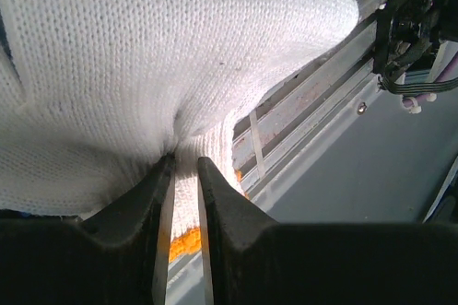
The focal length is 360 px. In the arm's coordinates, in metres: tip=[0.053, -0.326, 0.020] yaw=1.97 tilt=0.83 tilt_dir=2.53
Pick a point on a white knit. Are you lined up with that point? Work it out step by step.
White knit: at (155, 11)
Where the gripper would land, going straight down: (184, 163)
Offset right in the image: about -0.030 m
Offset up in the image: about 0.068 m
Image right, in the arm's axes = (cos(yaw), sin(yaw)) = (cos(1.97), sin(1.97)) = (-0.389, 0.921)
Image up, in the arm's axes = (-sin(yaw), cos(yaw)) = (-0.921, -0.389)
Move = offset right * image right + offset up * image up = -0.030 * (-0.389, 0.921) + 0.068 * (-0.921, -0.389) = (-0.051, -0.054) m
Target = tip + move = (0.053, -0.326) + (-0.051, -0.054) = (0.002, -0.380) m
Distance to move = sqrt((-0.051)^2 + (-0.054)^2) = 0.074 m
Lined up (within 0.02 m)? 0.074 >= 0.02, so no
